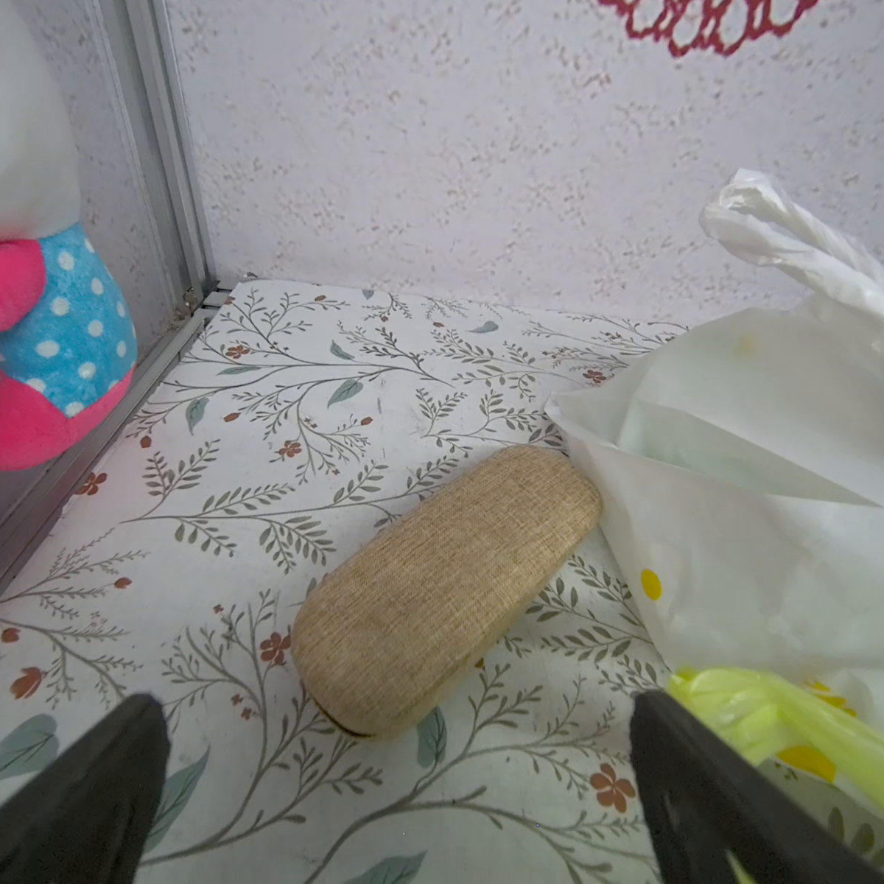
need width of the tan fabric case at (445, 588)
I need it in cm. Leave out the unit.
5.6

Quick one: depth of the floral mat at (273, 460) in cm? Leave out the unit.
27.1

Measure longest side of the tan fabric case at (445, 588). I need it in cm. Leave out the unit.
14.7

